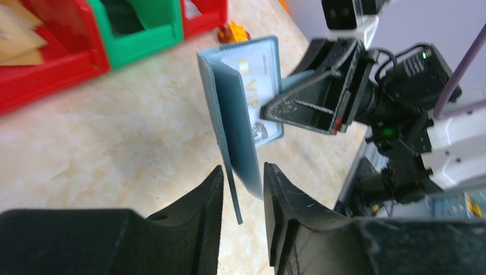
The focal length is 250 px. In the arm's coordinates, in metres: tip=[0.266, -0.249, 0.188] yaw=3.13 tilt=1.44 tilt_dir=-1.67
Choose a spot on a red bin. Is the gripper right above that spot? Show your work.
Red bin: pixel (61, 16)
Going straight down, the gripper lands at: (158, 222)
Gap right in the image ≈ -0.151 m
Gap up in the image ≈ 0.179 m
Image right, in the arm's axes = (cos(yaw), sin(yaw)) = (cos(3.13), sin(3.13)) = (-1.000, 0.012)
Image up, in the arm's axes = (-sin(yaw), cos(yaw)) = (-0.012, -1.000)
Move = gap right × image right + gap up × image up = -0.151 × (-1.000, 0.012) + 0.179 × (-0.012, -1.000) = (0.149, -0.181) m
Target = tip + move = (0.266, -0.249) + (0.149, -0.181) = (0.415, -0.430) m
Distance to move = √(0.149² + (-0.181)²) = 0.234 m
Lined up (within 0.02 m)? 0.234 ≥ 0.02, so no
